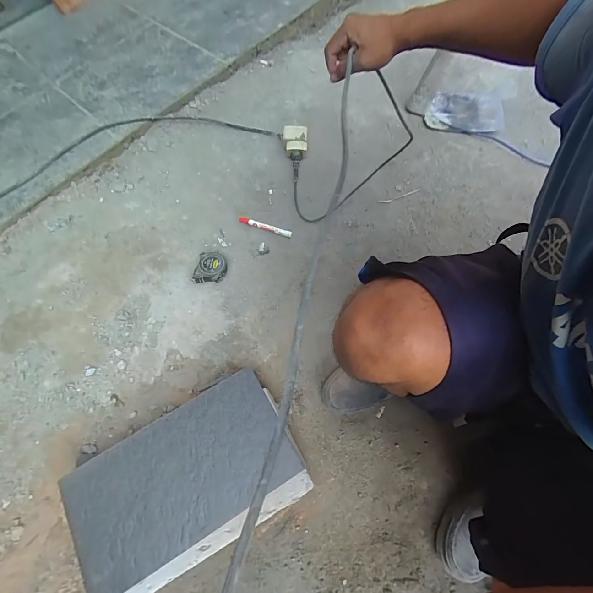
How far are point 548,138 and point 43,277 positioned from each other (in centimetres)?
146.6

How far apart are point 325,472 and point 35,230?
957mm

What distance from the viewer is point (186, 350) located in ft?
2.350

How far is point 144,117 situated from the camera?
0.943 metres

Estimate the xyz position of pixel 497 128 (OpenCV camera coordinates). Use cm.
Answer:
(58.9, -49.1, 90.8)

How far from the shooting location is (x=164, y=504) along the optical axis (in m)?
0.545

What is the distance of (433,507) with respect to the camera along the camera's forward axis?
0.602m

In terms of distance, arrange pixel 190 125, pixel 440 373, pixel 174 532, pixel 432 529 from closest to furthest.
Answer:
pixel 440 373 → pixel 174 532 → pixel 432 529 → pixel 190 125

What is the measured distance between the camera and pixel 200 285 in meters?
0.764

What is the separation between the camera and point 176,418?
59.8 centimetres

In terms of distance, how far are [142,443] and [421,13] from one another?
82.6 centimetres

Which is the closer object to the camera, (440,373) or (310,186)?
(440,373)

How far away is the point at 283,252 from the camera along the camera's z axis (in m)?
0.809

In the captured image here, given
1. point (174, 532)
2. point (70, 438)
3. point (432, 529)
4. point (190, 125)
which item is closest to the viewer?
point (174, 532)

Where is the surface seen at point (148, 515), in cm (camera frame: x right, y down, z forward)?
(-25.9, 38.3, 53.9)

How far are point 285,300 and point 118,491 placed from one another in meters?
0.495

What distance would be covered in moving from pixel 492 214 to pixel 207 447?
0.910 m

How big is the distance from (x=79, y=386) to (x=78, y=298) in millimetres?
217

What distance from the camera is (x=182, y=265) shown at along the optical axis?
2.575ft

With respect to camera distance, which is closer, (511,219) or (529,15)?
(529,15)

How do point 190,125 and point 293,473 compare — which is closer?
point 293,473

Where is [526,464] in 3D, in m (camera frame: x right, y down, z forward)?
(0.312, 0.228, 0.416)

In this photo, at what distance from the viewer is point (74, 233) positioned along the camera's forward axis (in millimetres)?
828
